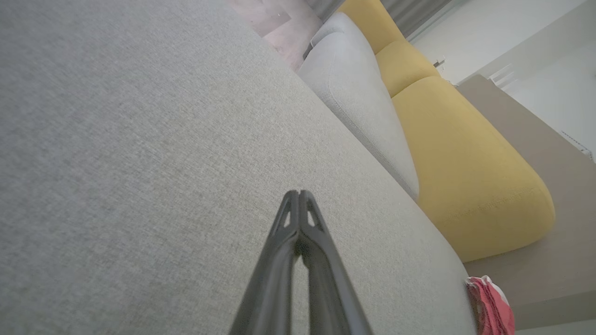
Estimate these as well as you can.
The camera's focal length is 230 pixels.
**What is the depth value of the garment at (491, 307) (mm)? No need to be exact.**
441 mm

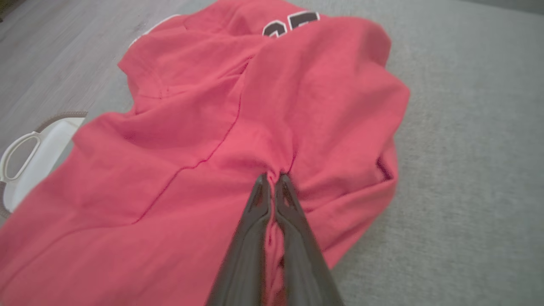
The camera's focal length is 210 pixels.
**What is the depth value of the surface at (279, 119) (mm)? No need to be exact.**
113 mm

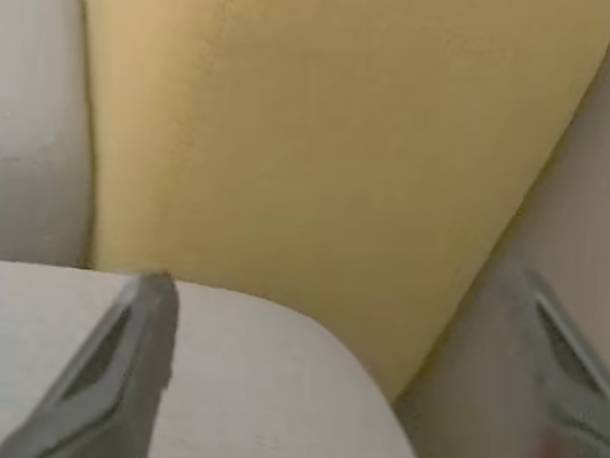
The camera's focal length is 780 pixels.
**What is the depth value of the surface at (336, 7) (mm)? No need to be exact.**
485 mm

